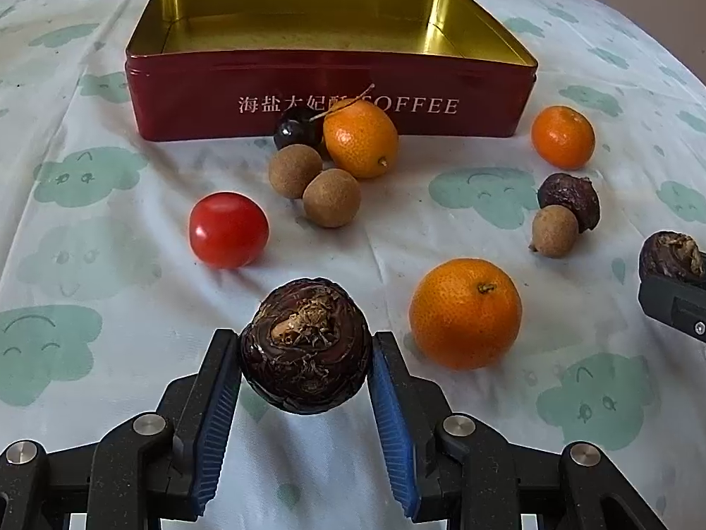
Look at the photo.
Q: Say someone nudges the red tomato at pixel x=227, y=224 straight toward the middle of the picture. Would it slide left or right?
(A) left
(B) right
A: B
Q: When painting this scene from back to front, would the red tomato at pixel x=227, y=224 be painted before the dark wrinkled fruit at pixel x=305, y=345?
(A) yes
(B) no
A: A
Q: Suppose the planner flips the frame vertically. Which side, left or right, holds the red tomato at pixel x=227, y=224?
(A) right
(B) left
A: B
